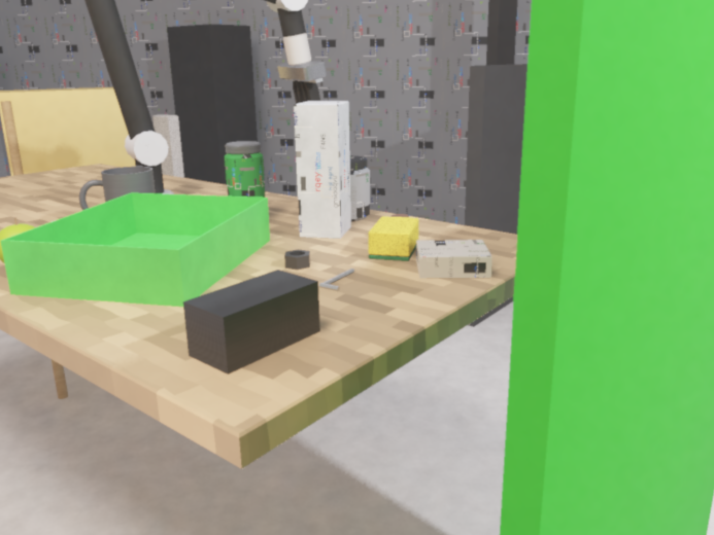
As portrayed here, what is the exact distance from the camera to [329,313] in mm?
669

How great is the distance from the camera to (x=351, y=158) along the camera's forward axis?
3.399 ft

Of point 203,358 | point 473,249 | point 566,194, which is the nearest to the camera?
point 566,194

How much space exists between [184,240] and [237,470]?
77.1 centimetres

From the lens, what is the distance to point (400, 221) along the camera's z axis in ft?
2.88

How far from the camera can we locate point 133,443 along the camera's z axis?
1.62 m

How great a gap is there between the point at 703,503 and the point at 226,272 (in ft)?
2.18

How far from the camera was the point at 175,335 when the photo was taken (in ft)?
2.04

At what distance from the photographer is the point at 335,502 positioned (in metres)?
1.39

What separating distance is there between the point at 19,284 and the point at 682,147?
69.2cm

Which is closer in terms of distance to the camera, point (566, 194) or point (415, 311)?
point (566, 194)

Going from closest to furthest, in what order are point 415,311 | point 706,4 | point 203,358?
point 706,4
point 203,358
point 415,311

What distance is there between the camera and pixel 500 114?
6.924 ft

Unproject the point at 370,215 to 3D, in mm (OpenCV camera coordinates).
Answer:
(23, -89, 1078)

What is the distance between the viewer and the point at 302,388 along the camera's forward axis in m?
0.52

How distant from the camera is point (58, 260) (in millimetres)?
710

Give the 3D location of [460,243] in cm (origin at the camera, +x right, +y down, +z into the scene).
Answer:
(13.3, -3.1, 80.9)

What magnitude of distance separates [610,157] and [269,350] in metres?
0.38

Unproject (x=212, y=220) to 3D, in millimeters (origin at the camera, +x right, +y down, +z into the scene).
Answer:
(-216, -71, 947)

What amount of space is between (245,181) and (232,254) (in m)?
0.23

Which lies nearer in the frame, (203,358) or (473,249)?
(203,358)

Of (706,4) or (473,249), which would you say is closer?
(706,4)

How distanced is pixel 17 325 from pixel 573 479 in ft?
1.95
